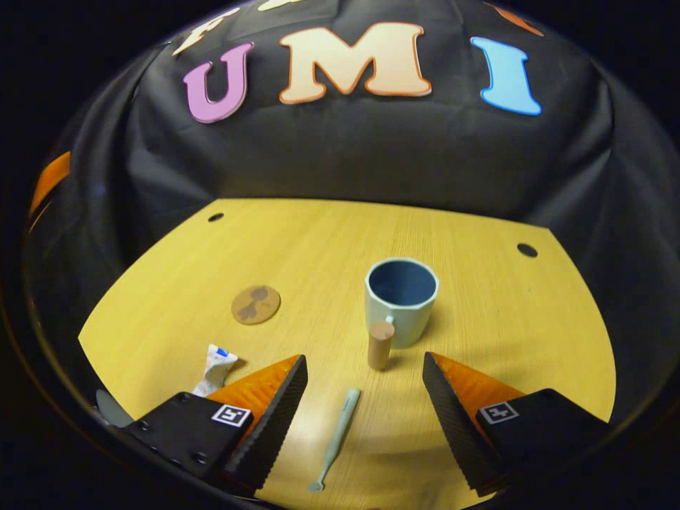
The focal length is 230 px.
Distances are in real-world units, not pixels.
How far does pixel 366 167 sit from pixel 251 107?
0.377 m

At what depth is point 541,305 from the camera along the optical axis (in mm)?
259

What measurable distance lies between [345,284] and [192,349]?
11.12 inches

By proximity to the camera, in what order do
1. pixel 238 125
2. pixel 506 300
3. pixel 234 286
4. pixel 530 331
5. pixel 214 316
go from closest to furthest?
pixel 530 331, pixel 506 300, pixel 214 316, pixel 234 286, pixel 238 125

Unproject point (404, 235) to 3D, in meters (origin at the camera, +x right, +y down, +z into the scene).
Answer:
(0.136, -0.048, 0.470)

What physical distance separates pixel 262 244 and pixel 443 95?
0.577 m

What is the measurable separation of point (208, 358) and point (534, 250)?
2.133 feet

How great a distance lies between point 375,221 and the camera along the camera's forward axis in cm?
53.2

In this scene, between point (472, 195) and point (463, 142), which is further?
point (472, 195)

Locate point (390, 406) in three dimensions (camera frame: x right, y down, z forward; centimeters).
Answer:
(4.9, 18.6, 19.0)

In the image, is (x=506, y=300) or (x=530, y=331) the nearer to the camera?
(x=530, y=331)

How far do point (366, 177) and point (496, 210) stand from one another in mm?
376

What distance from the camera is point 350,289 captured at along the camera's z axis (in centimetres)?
35.2

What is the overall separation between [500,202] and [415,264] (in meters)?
0.458

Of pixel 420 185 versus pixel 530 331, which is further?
pixel 420 185

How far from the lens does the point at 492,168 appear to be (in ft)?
1.451

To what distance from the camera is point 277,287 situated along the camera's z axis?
0.371 meters

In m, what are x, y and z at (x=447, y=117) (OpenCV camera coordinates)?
(0.237, -0.370, 0.399)

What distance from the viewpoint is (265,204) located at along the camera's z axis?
0.690 m

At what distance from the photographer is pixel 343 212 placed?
584mm

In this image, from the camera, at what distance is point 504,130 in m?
0.363

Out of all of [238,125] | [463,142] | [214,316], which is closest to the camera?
[214,316]

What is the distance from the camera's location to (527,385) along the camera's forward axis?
6.40 inches
